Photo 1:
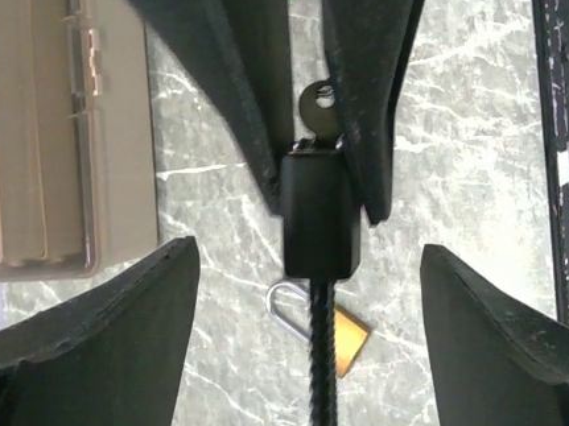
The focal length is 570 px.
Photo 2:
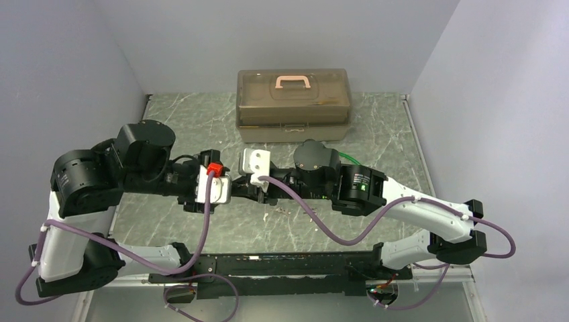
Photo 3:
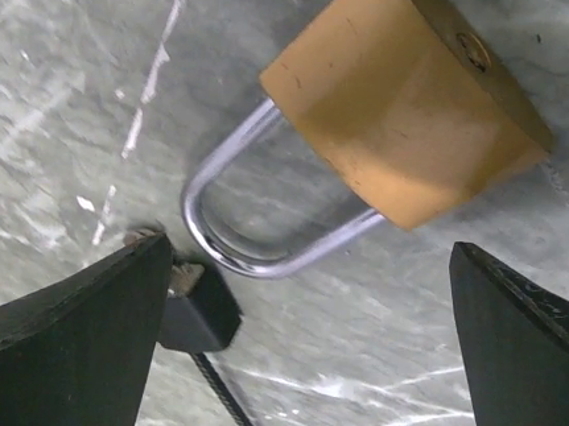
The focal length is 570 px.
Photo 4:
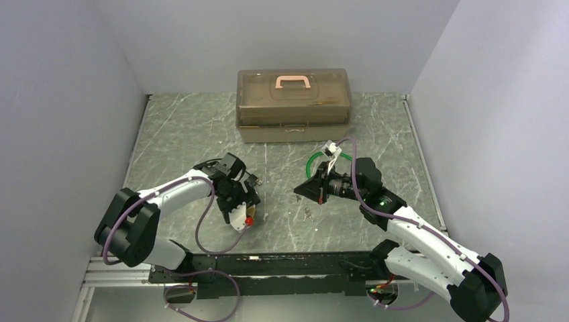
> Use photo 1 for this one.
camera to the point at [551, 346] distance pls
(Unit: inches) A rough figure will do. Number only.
3
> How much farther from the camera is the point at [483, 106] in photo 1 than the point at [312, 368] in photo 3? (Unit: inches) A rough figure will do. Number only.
11
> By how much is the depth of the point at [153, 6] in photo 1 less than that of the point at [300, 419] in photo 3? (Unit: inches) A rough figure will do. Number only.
6
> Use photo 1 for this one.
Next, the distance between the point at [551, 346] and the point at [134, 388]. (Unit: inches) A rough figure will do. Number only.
3
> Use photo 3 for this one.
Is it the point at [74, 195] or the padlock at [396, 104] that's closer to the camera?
padlock at [396, 104]
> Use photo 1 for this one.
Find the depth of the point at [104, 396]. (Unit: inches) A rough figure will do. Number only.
4
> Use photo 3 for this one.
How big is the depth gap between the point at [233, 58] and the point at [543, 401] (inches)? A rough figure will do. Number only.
3
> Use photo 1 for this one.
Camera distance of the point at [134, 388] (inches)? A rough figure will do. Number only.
4
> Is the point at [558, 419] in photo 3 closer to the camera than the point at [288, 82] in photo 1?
Yes
